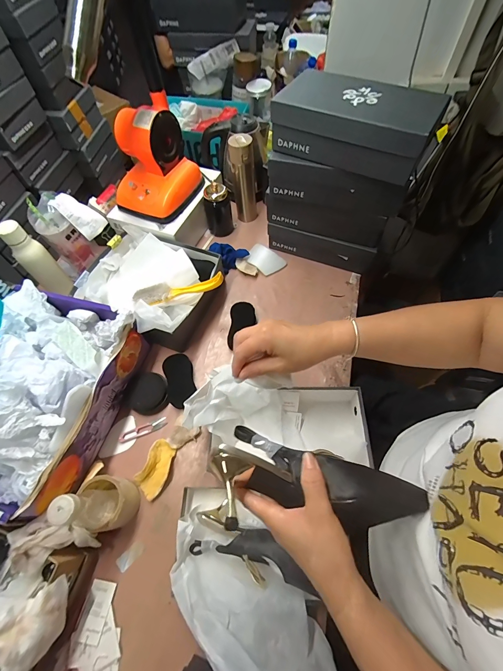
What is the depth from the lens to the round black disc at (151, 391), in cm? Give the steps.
Opposite edges: (148, 372), (148, 416)
True size across the view ≈ 10.1 cm
Size in pixels = 416 - 372 = 44 px
Focal length ≈ 300 px
Distance = focal length × true size / size in pixels = 300 × 10.1 / 44 = 68.9 cm
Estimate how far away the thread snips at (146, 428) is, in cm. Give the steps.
Opposite edges: (119, 440), (167, 421)
True size across the view ≈ 11.4 cm
Size in pixels = √((167 - 119)² + (440 - 421)²) = 52 px
Distance = focal length × true size / size in pixels = 300 × 11.4 / 52 = 65.8 cm
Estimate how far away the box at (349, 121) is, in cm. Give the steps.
Opposite edges: (270, 106), (432, 137)
True size across the view ≈ 32.8 cm
Size in pixels = √((432 - 270)² + (137 - 106)²) = 165 px
Distance = focal length × true size / size in pixels = 300 × 32.8 / 165 = 59.6 cm
